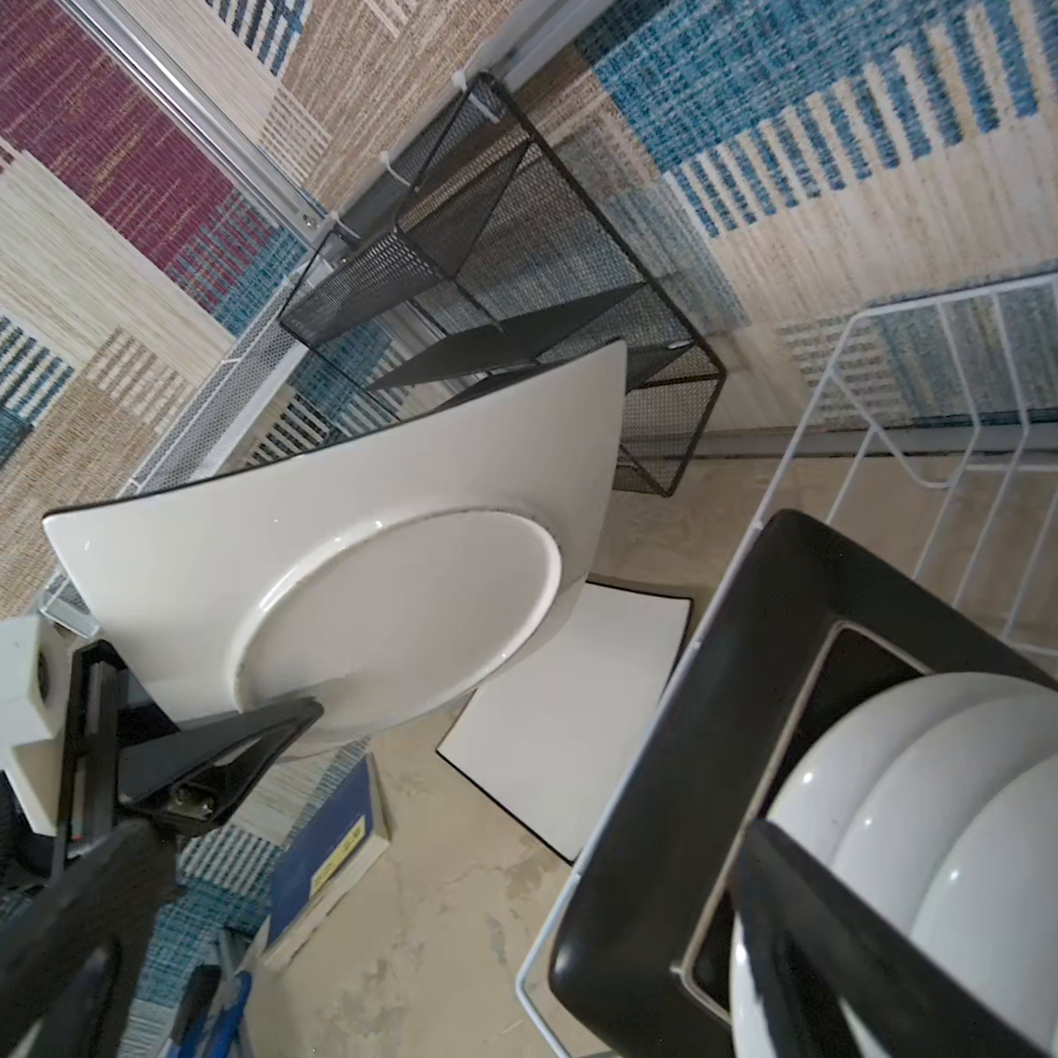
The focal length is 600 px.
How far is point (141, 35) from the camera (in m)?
0.623
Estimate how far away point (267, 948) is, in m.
0.646
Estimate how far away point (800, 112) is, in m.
0.351
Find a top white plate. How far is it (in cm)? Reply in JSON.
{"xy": [354, 575], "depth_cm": 22.4}
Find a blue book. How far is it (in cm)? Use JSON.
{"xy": [337, 846], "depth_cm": 65.6}
